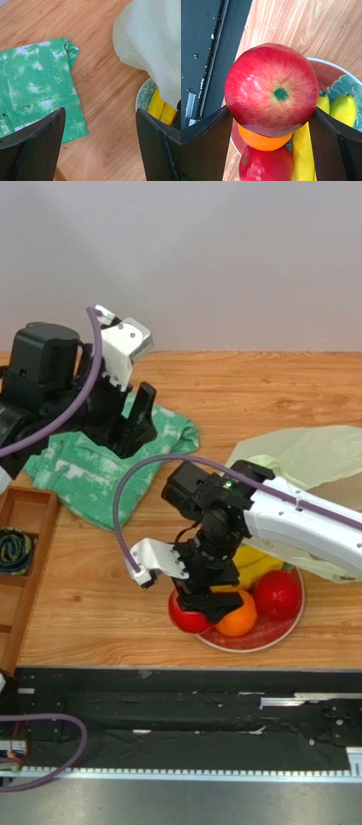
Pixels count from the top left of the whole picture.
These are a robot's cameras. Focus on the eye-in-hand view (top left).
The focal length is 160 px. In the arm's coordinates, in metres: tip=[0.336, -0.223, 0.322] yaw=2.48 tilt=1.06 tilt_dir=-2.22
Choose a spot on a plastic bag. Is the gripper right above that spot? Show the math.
Plastic bag: pixel (172, 42)
Where the gripper would land: (101, 119)
Offset right in the image ≈ 0.134 m
Offset up in the image ≈ 0.146 m
Image right, in the arm's axes = (cos(yaw), sin(yaw)) = (cos(2.48), sin(2.48)) = (-0.789, 0.614)
Image up, in the arm's axes = (-sin(yaw), cos(yaw)) = (-0.614, -0.789)
Move = offset right * image right + offset up * image up = 0.134 * (-0.789, 0.614) + 0.146 * (-0.614, -0.789) = (-0.195, -0.033) m
Target = tip + move = (0.336, -0.223) + (-0.195, -0.033) = (0.141, -0.256) m
Distance to move = sqrt((-0.195)^2 + (-0.033)^2) = 0.198 m
Lined up (within 0.02 m)? 0.198 >= 0.02, so no
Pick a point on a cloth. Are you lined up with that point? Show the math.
Cloth: pixel (33, 82)
Where the gripper would land: (101, 119)
Offset right in the image ≈ -0.184 m
Offset up in the image ≈ 0.093 m
Image right, in the arm's axes = (cos(yaw), sin(yaw)) = (cos(2.48), sin(2.48)) = (-0.789, 0.614)
Image up, in the arm's axes = (-sin(yaw), cos(yaw)) = (-0.614, -0.789)
Move = offset right * image right + offset up * image up = -0.184 * (-0.789, 0.614) + 0.093 * (-0.614, -0.789) = (0.088, -0.186) m
Target = tip + move = (0.336, -0.223) + (0.088, -0.186) = (0.424, -0.409) m
Distance to move = sqrt(0.088^2 + (-0.186)^2) = 0.206 m
Lined up (within 0.02 m)? 0.206 >= 0.02, so no
